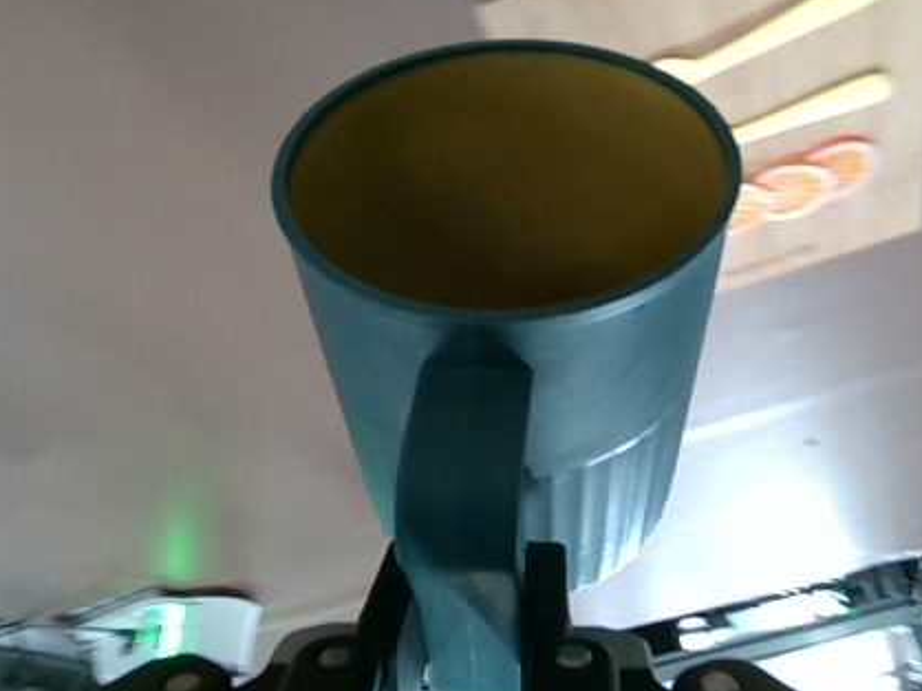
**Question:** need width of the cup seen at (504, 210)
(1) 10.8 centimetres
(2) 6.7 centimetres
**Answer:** 2

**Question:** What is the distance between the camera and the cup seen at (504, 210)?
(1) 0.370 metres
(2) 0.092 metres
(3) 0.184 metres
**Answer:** 3

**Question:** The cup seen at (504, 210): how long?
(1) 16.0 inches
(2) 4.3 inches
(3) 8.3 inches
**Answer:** 2

